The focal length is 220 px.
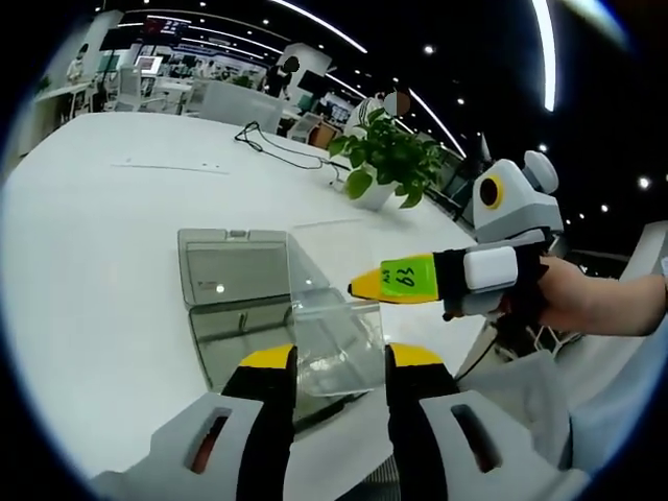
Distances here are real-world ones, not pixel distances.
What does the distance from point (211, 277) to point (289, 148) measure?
2.751ft

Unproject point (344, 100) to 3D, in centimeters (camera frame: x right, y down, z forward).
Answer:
(12.7, -361.5, 450.3)

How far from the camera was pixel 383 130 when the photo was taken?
23.98 inches

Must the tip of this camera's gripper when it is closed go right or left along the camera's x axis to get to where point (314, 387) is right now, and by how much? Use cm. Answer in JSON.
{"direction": "left", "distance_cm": 1.8}

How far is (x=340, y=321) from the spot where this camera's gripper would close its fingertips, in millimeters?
18

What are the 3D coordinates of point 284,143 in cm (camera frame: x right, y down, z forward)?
(-26.1, -49.7, 93.3)

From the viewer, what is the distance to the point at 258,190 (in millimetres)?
449

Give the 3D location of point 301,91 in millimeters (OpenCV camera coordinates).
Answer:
(-670, -2734, 3071)

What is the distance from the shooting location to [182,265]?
0.608 feet

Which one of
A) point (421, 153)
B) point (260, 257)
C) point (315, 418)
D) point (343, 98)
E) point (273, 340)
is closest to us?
point (315, 418)

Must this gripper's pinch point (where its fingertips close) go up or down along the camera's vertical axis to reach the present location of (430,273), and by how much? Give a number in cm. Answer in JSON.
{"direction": "up", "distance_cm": 4.5}

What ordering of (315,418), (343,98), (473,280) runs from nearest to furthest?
(473,280) → (315,418) → (343,98)

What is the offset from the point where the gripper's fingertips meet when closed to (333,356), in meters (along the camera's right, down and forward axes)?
(-0.007, 0.003, 0.000)

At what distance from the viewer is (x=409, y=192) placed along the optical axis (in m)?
0.62

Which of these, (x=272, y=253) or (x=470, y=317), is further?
(x=470, y=317)

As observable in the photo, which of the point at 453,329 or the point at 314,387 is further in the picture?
the point at 453,329

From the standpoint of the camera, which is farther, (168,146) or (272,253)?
(168,146)

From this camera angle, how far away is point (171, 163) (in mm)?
357

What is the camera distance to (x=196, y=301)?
0.540 feet

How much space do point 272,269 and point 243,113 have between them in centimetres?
104.7

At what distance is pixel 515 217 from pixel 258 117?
3.981 feet

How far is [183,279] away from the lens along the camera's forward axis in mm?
174

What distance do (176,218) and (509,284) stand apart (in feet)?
1.25

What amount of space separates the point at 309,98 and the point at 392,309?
392.6 centimetres

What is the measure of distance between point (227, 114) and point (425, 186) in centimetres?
97.6

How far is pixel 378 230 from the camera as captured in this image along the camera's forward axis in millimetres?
602

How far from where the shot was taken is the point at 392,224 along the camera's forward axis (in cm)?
71.1
